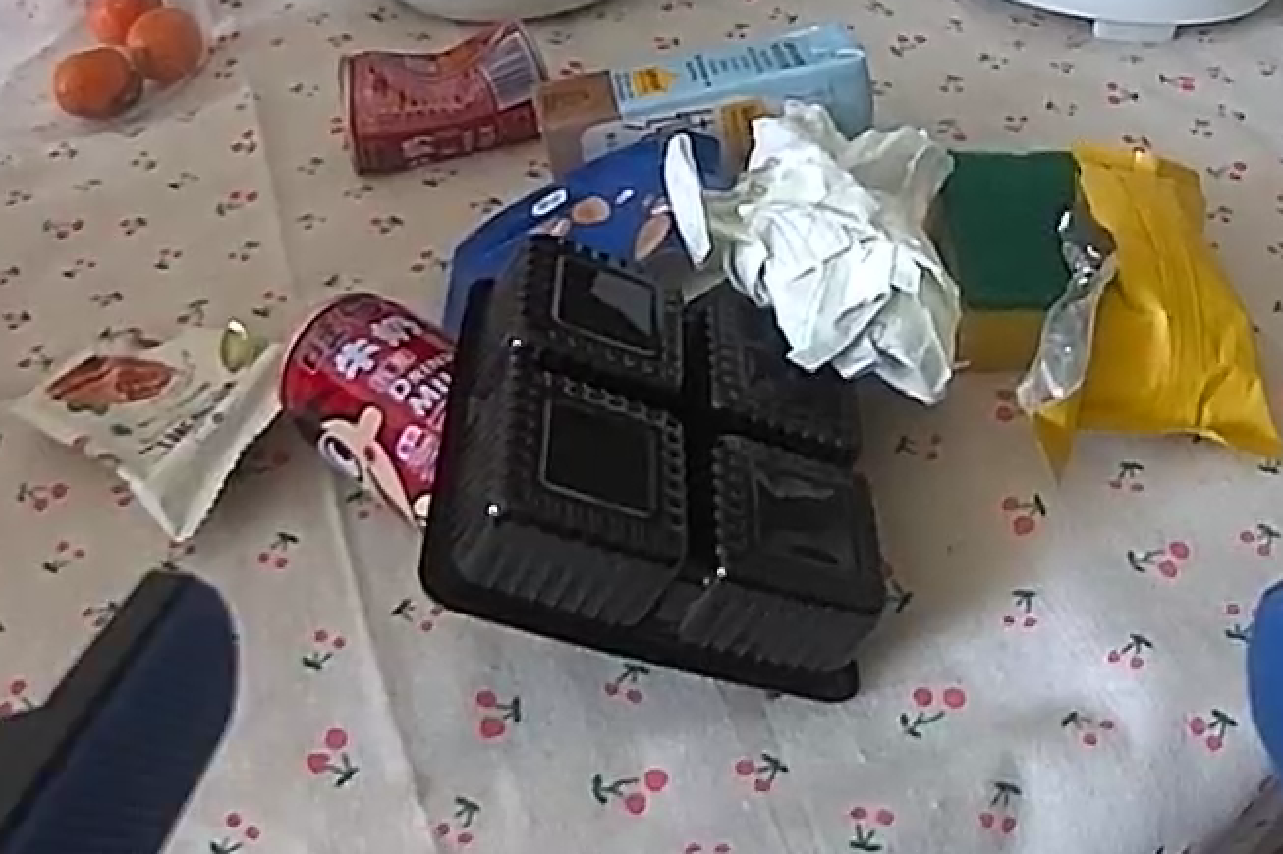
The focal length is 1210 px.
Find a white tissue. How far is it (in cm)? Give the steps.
Position in the image: (828, 222)
Edges: (708, 218), (948, 272)
Size in pixels = √((948 - 708)² + (272 - 218)²) = 246 px
Actual size ≈ 6.9 cm
Depth = focal length · actual size / size in pixels = 1210 · 6.9 / 246 = 33.9 cm
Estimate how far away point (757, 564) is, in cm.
27.2
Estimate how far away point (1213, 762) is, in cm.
26.3
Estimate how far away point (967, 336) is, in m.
0.365
